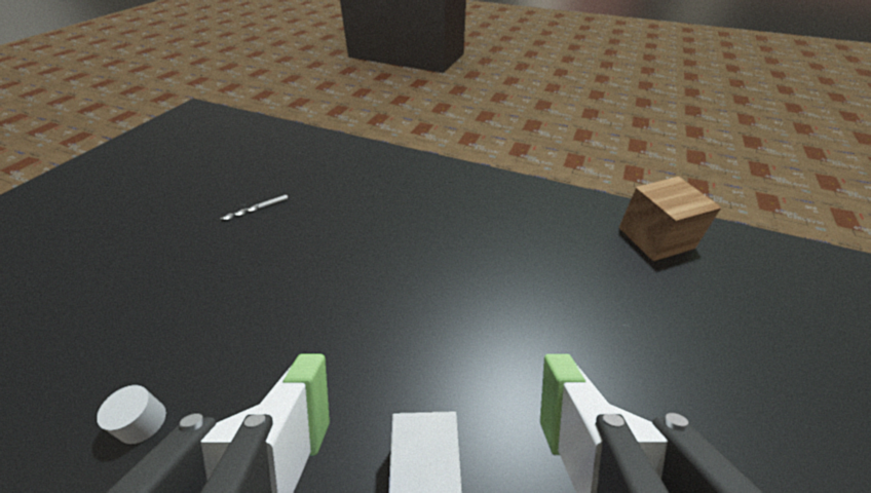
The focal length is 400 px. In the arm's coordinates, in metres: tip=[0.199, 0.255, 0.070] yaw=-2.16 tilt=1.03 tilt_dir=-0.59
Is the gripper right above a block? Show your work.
Block: at (424, 453)
Where the gripper would land if lowered straight down: (434, 444)
Offset right in the image ≈ -0.004 m
Offset up in the image ≈ -0.004 m
Image right, in the arm's axes = (cos(yaw), sin(yaw)) = (cos(-2.16), sin(-2.16)) = (-0.556, -0.831)
Image up, in the arm's axes = (-sin(yaw), cos(yaw)) = (0.831, -0.556)
Move = offset right × image right + offset up × image up = -0.004 × (-0.556, -0.831) + (-0.004) × (0.831, -0.556) = (-0.001, 0.006) m
New position = tip + move = (0.199, 0.255) + (-0.001, 0.006) = (0.198, 0.261) m
Length of the move = √((-0.001)² + 0.006²) = 0.006 m
Lined up (within 0.02 m)? 0.006 < 0.02, so yes
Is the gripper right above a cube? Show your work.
Cube: at (668, 218)
Where the gripper would land if lowered straight down: (434, 444)
Offset right in the image ≈ 0.156 m
Offset up in the image ≈ 0.141 m
Image right, in the arm's axes = (cos(yaw), sin(yaw)) = (cos(-2.16), sin(-2.16)) = (-0.556, -0.831)
Image up, in the arm's axes = (-sin(yaw), cos(yaw)) = (0.831, -0.556)
Move = offset right × image right + offset up × image up = 0.156 × (-0.556, -0.831) + 0.141 × (0.831, -0.556) = (0.030, -0.208) m
New position = tip + move = (0.199, 0.255) + (0.030, -0.208) = (0.229, 0.047) m
Length of the move = √(0.030² + (-0.208)²) = 0.210 m
Lined up (within 0.02 m)? 0.210 ≥ 0.02, so no
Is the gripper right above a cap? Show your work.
Cap: at (131, 415)
Where the gripper would land if lowered straight down: (434, 444)
Offset right in the image ≈ -0.143 m
Offset up in the image ≈ 0.018 m
Image right, in the arm's axes = (cos(yaw), sin(yaw)) = (cos(-2.16), sin(-2.16)) = (-0.556, -0.831)
Image up, in the arm's axes = (-sin(yaw), cos(yaw)) = (0.831, -0.556)
Move = offset right × image right + offset up × image up = -0.143 × (-0.556, -0.831) + 0.018 × (0.831, -0.556) = (0.094, 0.109) m
New position = tip + move = (0.199, 0.255) + (0.094, 0.109) = (0.293, 0.364) m
Length of the move = √(0.094² + 0.109²) = 0.144 m
Lined up (within 0.02 m)? 0.144 ≥ 0.02, so no
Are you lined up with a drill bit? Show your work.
Drill bit: at (257, 206)
Where the gripper would land if lowered straight down: (434, 444)
Offset right in the image ≈ -0.146 m
Offset up in the image ≈ 0.196 m
Image right, in the arm's axes = (cos(yaw), sin(yaw)) = (cos(-2.16), sin(-2.16)) = (-0.556, -0.831)
Image up, in the arm's axes = (-sin(yaw), cos(yaw)) = (0.831, -0.556)
Move = offset right × image right + offset up × image up = -0.146 × (-0.556, -0.831) + 0.196 × (0.831, -0.556) = (0.244, 0.012) m
New position = tip + move = (0.199, 0.255) + (0.244, 0.012) = (0.443, 0.267) m
Length of the move = √(0.244² + 0.012²) = 0.244 m
Lined up (within 0.02 m)? 0.244 ≥ 0.02, so no
